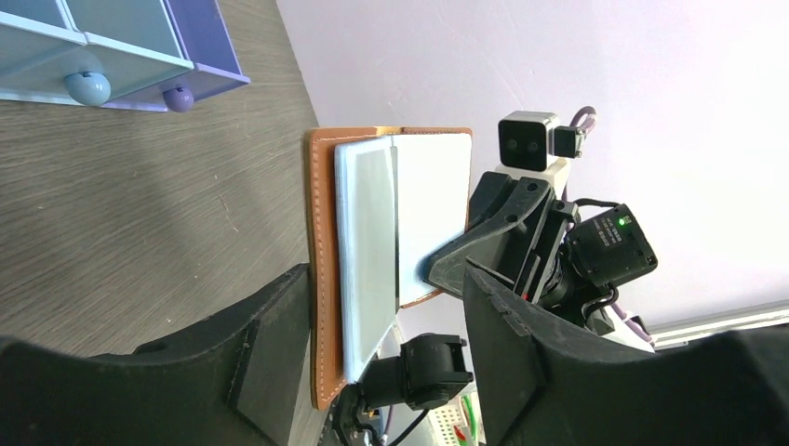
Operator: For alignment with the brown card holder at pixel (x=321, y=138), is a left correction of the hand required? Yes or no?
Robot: Yes.
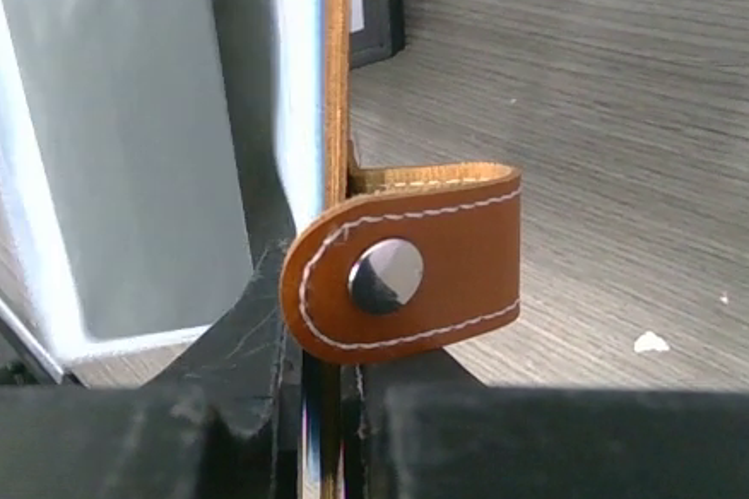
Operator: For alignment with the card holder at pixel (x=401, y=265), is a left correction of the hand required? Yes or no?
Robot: No.
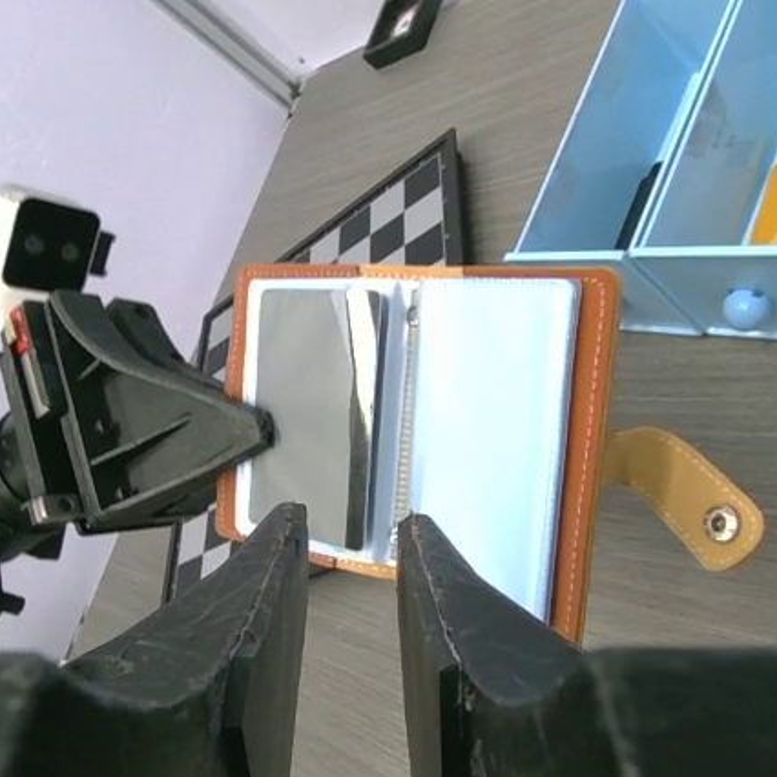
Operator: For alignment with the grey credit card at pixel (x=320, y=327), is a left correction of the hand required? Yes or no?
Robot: Yes.
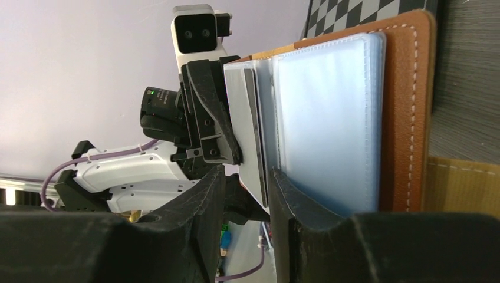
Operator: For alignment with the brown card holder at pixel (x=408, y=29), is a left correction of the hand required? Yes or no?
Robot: No.
